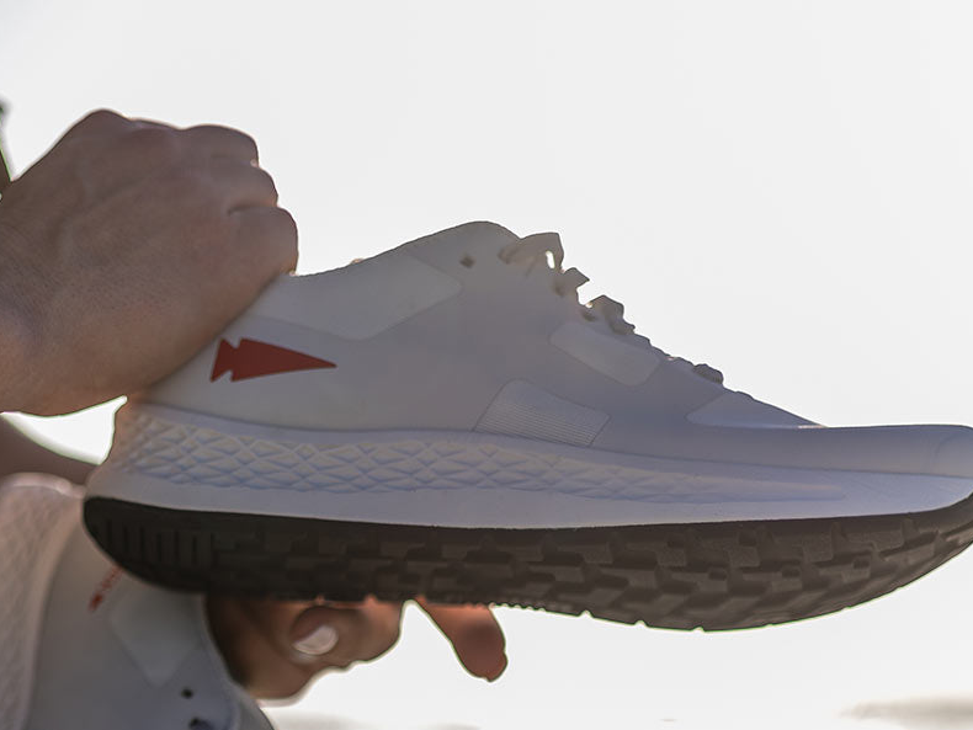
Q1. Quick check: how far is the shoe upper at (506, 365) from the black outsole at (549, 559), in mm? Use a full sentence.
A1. A string stretched from the shoe upper at (506, 365) to the black outsole at (549, 559) would measure 69 mm.

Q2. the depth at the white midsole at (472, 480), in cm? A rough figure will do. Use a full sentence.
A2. The white midsole at (472, 480) lies at roughly 61 cm from the camera.

